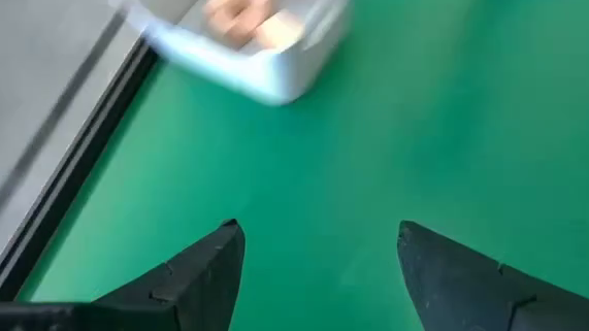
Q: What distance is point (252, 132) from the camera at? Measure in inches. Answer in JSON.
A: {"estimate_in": 12.8}
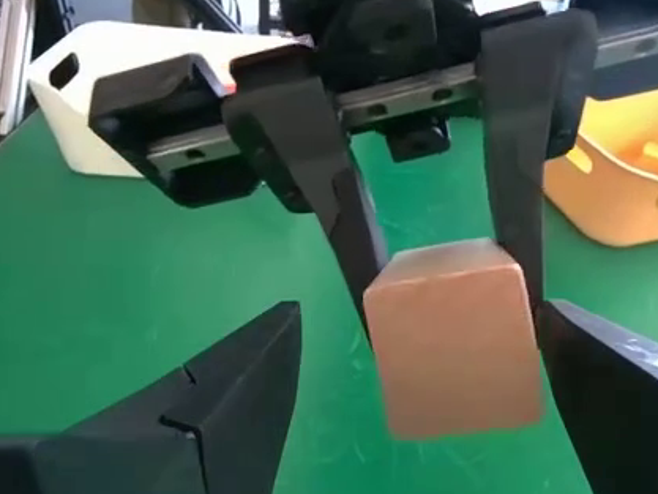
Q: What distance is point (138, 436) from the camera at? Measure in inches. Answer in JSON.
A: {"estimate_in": 2.3}
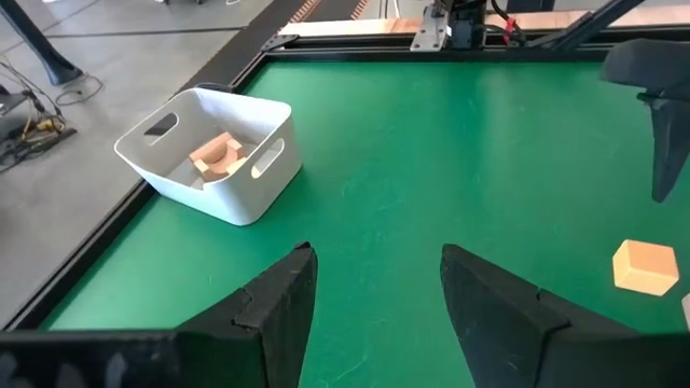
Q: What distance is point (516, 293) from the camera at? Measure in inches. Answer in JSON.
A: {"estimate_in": 2.8}
